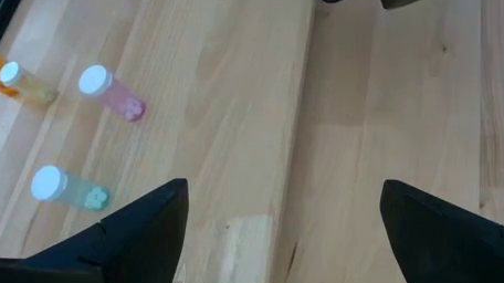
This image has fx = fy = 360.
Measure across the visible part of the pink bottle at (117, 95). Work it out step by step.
Real size ≈ 6.5 cm
Edge pixels: (83, 74), (144, 111)
Size in pixels = √((144 − 83)² + (111 − 74)²) = 71 px
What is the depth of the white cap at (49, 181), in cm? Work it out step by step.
Real size ≈ 2.6 cm
Edge pixels: (41, 199), (57, 167)
Size in pixels = √((57 − 41)² + (199 − 167)²) = 36 px
Distance from the camera = focal length × real size ÷ size in pixels = 360 × 2.6 ÷ 36 = 26.0 cm
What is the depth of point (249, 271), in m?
0.263
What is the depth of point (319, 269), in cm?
29.1
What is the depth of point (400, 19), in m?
0.354
